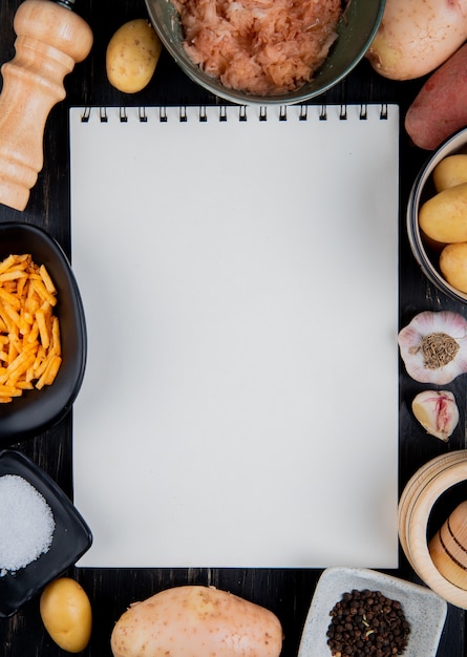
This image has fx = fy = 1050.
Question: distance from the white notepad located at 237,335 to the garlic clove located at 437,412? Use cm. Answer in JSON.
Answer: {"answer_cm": 13.6}

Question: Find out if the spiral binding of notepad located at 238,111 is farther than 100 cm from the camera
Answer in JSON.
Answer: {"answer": false}

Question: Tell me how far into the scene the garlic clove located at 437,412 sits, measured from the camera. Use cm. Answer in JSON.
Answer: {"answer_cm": 66.3}

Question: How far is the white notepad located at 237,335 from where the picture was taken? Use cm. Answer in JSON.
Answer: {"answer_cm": 67.6}

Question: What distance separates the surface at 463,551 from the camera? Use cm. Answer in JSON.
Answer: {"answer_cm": 64.1}

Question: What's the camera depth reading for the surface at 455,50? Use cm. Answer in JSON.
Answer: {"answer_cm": 64.5}

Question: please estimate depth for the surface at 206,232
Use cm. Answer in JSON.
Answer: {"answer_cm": 67.5}

